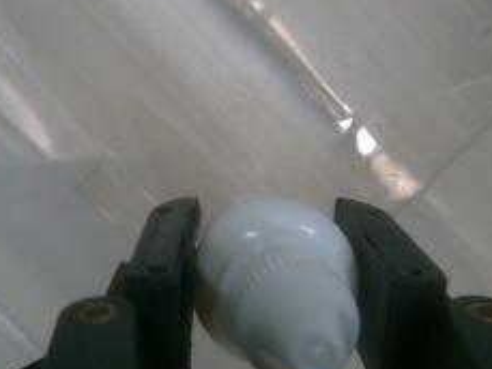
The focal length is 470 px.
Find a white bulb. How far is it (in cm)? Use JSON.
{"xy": [280, 305], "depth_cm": 7.0}
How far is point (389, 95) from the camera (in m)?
0.171
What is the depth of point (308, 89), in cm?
17.1
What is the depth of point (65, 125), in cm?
17.3
